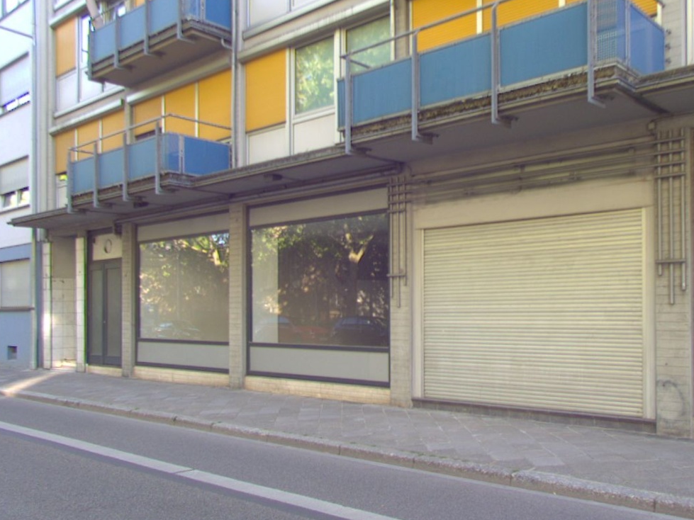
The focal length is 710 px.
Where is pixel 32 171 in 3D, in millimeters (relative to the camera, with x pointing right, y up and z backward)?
(-8187, 2245, -19047)

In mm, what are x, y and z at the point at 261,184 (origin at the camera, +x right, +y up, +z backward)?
(-1449, 1245, -12292)

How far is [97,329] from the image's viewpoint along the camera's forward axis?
56.5 feet

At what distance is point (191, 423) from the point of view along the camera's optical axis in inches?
396

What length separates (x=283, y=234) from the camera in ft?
45.9

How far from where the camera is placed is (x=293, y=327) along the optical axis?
19311mm

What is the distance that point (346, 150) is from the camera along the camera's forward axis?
10091 mm

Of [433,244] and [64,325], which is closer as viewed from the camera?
[433,244]

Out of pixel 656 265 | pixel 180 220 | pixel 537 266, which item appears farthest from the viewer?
pixel 180 220

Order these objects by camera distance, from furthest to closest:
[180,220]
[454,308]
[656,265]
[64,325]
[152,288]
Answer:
[64,325] → [152,288] → [180,220] → [454,308] → [656,265]

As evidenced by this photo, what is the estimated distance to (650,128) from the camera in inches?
319

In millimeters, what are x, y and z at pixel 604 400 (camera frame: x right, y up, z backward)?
(3097, -1639, -8284)

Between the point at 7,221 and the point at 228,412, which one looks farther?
the point at 7,221

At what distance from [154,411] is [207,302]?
250 inches

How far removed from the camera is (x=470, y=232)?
991 cm

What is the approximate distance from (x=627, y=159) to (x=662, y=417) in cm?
296

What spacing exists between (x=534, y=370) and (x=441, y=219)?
8.19ft

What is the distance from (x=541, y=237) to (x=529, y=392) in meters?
1.95

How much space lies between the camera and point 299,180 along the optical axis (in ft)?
39.1

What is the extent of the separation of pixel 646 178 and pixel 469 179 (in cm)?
251

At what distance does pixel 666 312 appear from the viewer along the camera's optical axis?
781 cm

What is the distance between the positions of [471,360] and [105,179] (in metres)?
8.22

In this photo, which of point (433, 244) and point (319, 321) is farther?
point (319, 321)
